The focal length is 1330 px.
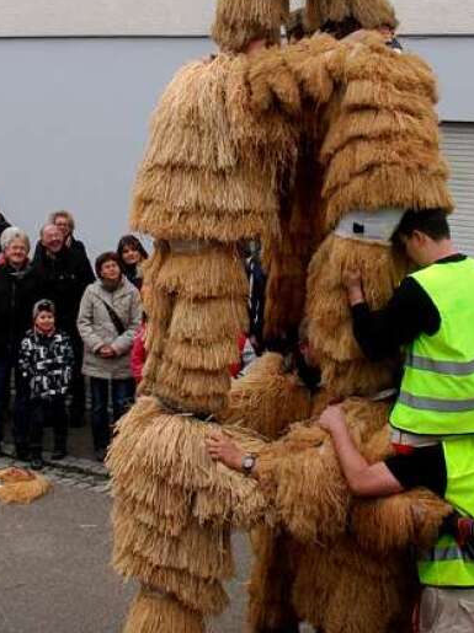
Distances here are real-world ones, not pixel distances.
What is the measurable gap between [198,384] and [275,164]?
86cm

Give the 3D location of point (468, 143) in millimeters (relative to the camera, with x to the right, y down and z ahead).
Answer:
(1926, -1442, 10946)

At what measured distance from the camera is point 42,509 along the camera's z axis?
336 inches

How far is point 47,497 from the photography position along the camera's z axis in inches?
347

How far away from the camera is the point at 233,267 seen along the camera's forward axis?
4882 mm

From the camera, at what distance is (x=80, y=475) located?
367 inches

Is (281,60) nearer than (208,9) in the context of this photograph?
Yes

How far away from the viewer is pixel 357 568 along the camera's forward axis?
4.76 m

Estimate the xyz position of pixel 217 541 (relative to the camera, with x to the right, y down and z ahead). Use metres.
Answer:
(-0.07, 0.83, 5.00)

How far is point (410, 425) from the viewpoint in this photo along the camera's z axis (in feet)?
15.0

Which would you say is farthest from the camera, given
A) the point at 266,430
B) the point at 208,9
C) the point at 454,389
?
the point at 208,9

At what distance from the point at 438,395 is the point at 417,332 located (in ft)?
0.73

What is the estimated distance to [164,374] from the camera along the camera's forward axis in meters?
4.99

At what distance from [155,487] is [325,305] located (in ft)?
3.00

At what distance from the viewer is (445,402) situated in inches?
178

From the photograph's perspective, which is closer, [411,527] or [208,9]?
[411,527]

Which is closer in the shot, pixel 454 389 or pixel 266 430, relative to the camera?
pixel 454 389

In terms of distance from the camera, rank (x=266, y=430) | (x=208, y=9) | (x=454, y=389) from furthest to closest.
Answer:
1. (x=208, y=9)
2. (x=266, y=430)
3. (x=454, y=389)

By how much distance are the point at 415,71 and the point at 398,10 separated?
651 cm

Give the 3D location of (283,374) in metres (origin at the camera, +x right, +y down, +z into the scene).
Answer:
(0.19, 0.23, 5.44)

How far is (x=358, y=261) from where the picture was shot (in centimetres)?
469

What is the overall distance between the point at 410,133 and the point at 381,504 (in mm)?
1293

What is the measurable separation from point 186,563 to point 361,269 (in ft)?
4.15
